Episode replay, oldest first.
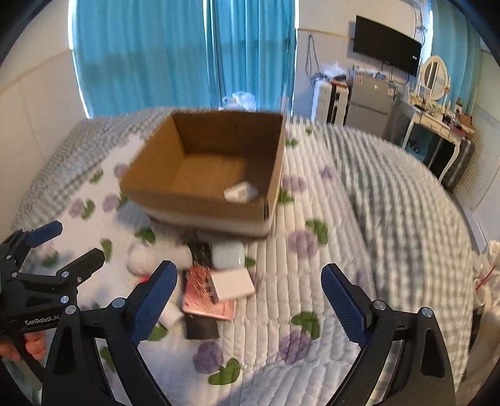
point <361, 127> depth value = 1.403 m.
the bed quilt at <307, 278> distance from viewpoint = 0.225 m.
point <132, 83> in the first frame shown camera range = 0.910 m.
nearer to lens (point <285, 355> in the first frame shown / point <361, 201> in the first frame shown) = Point <285, 355> in the first frame shown.
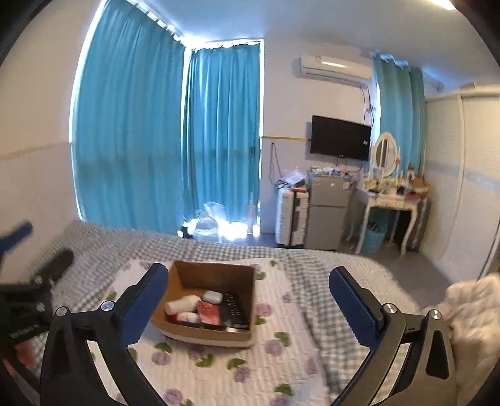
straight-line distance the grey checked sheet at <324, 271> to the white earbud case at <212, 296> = 0.348 m.
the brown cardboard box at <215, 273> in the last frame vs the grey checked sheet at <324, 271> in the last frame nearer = The brown cardboard box.
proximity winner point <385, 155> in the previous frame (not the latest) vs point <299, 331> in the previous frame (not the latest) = Point <299, 331> in the previous frame (not the latest).
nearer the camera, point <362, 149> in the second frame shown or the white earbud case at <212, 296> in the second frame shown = The white earbud case at <212, 296> in the second frame shown.
